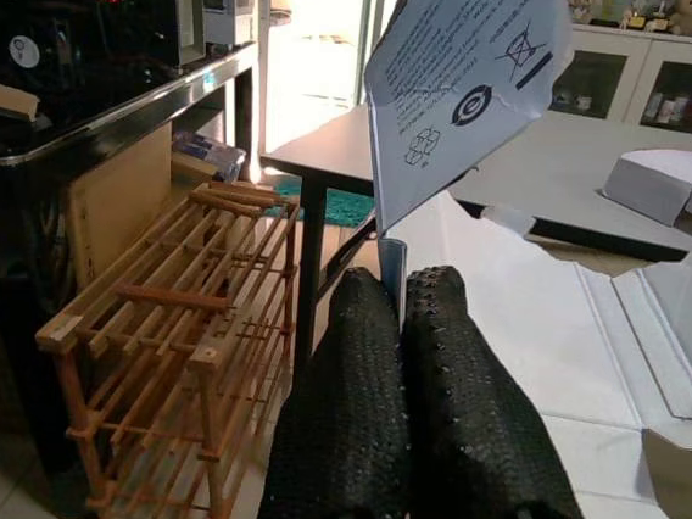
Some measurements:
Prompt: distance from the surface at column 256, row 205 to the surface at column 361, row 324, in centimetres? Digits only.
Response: 94.6

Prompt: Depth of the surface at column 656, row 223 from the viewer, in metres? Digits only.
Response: 0.533

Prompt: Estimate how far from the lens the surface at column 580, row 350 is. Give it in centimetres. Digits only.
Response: 18.4

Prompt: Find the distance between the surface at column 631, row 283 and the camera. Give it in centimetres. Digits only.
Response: 22.3

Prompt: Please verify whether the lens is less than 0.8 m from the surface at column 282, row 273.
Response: No

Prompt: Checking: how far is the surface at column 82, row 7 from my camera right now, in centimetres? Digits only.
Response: 95.0

